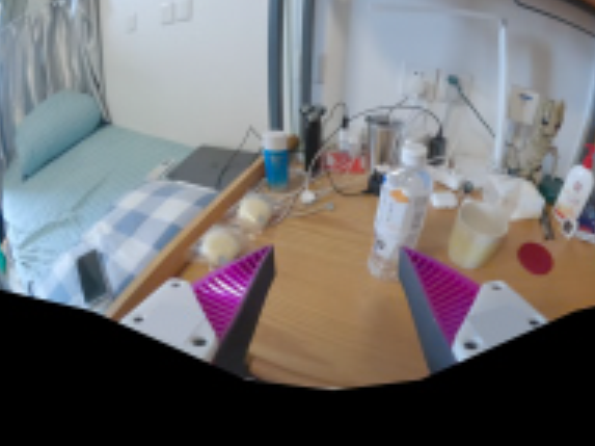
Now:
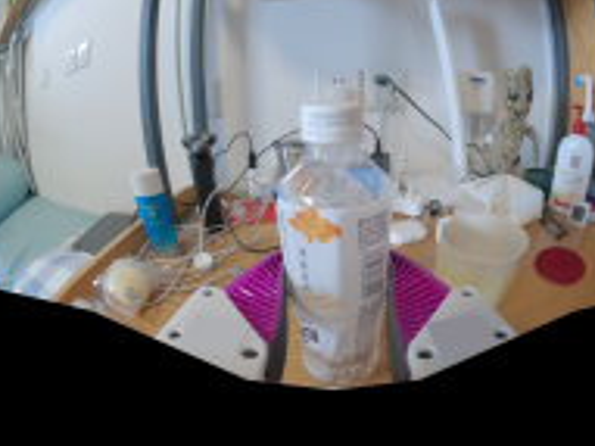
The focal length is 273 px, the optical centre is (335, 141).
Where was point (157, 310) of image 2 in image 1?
[273, 229]
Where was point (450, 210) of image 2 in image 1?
[478, 191]
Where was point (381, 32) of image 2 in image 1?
[459, 42]
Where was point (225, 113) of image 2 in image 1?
[326, 81]
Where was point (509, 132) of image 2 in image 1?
[536, 147]
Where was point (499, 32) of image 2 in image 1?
[554, 58]
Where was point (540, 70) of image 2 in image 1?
[582, 96]
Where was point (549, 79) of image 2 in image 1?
[588, 106]
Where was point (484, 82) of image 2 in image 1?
[530, 100]
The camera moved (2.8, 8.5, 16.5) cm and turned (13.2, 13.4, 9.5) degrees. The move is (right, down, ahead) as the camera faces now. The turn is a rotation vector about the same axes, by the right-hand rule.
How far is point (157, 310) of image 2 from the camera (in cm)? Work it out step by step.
Match in image 1: (273, 229)
Lens distortion: too large to triangulate
Depth by eye ≈ 20.6 cm
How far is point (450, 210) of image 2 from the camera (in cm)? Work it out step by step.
Match in image 1: (478, 191)
Lens distortion: too large to triangulate
Depth by eye ≈ 41.0 cm
